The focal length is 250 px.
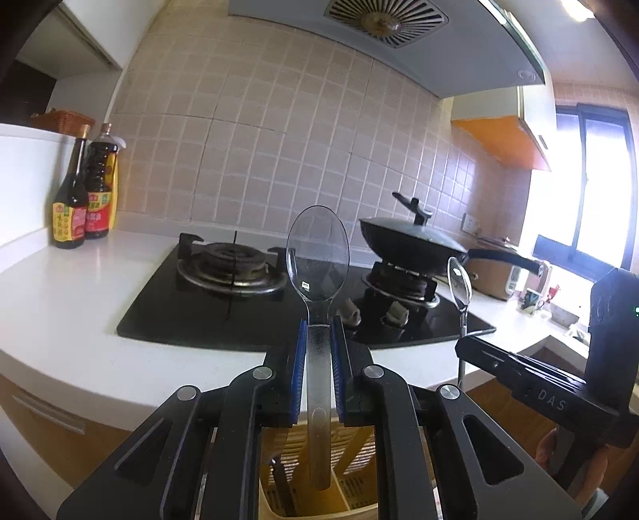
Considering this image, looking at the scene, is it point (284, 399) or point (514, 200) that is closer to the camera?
point (284, 399)

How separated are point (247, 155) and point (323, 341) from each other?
26.05 inches

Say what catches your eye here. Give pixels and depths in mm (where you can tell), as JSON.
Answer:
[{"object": "lidded black wok", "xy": [407, 245], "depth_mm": 490}, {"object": "bare burner", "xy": [227, 265], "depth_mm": 415}, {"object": "black glass hob", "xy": [167, 304]}, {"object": "white tabletop", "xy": [60, 304]}, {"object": "clear plastic spoon", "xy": [319, 259]}]

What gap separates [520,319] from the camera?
25.06 inches

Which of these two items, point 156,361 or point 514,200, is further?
point 514,200

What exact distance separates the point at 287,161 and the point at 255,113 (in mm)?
182

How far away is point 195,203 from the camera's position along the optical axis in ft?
2.072

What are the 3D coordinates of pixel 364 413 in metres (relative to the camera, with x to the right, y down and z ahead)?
(0.014, 0.045, 0.065)

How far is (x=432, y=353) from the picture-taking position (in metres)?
0.338

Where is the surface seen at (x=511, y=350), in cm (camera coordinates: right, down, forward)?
(41.2, 18.3, 38.5)

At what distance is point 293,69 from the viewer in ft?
1.925

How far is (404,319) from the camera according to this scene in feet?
1.278

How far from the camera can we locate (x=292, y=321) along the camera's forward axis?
0.344 metres

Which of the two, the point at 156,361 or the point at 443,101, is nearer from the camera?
the point at 156,361

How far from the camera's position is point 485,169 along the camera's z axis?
98.1 centimetres

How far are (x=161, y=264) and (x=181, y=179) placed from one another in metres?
0.326

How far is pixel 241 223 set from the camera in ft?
2.295

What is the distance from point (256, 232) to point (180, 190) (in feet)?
0.883
